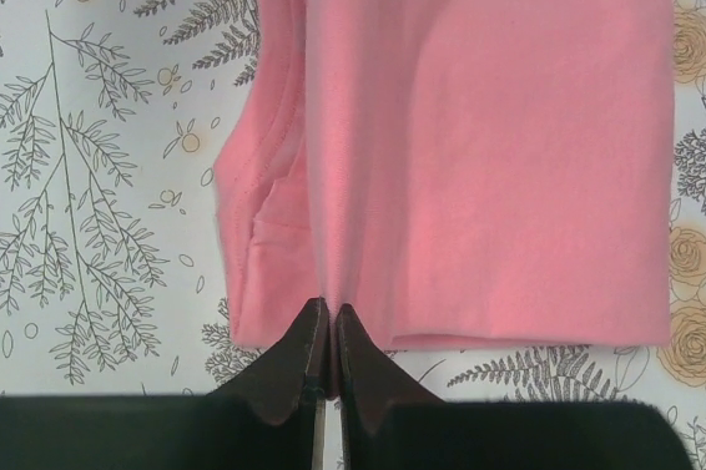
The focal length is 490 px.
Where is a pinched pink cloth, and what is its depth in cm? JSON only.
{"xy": [445, 161], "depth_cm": 17.4}
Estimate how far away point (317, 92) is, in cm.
16.4
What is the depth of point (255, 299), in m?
0.180
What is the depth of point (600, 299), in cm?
19.0
